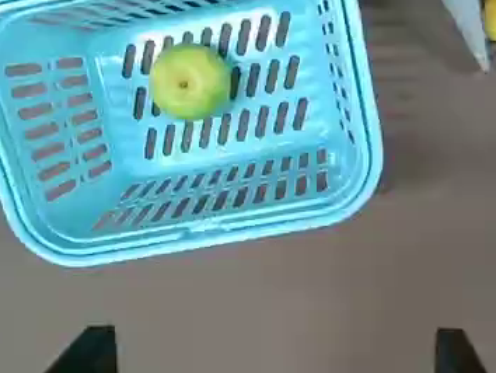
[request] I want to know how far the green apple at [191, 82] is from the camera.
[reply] Along the camera's viewing axis, the green apple at [191, 82] is 542 mm out.
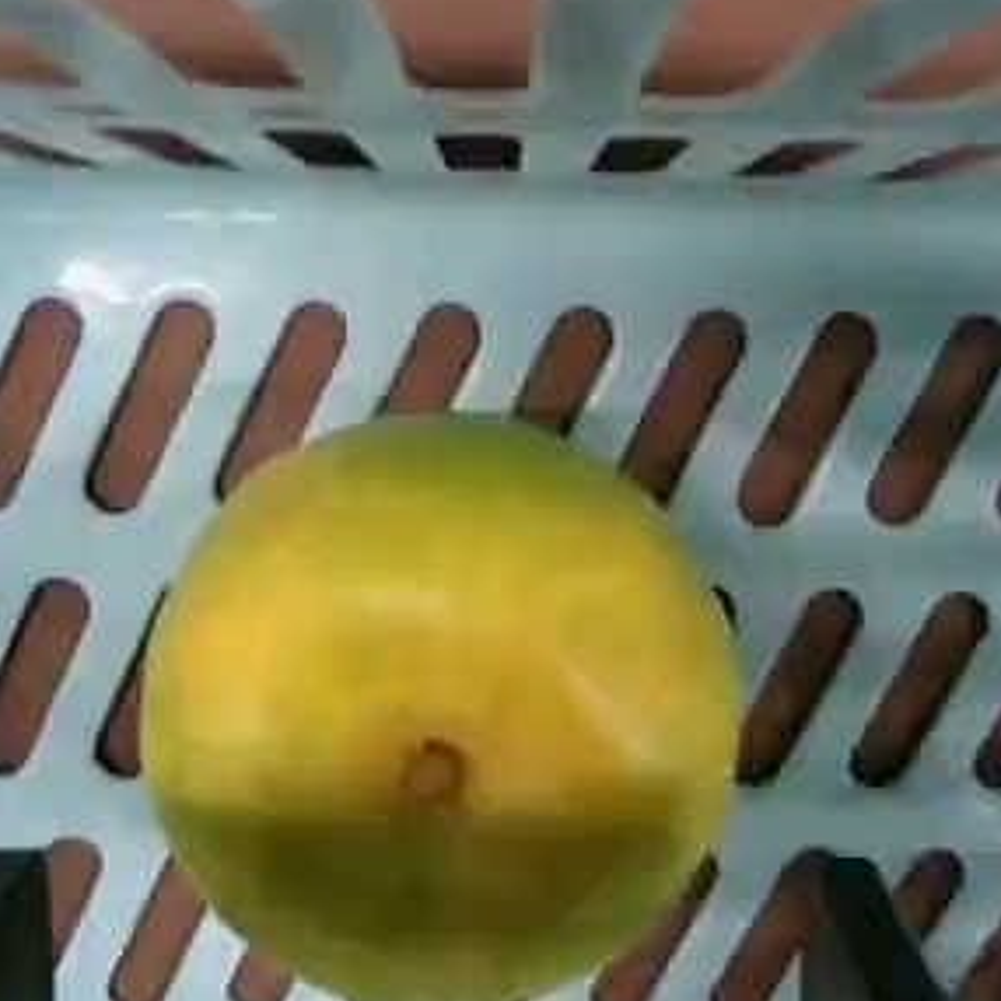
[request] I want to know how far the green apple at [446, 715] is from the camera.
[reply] Along the camera's viewing axis, the green apple at [446, 715] is 167 mm out.
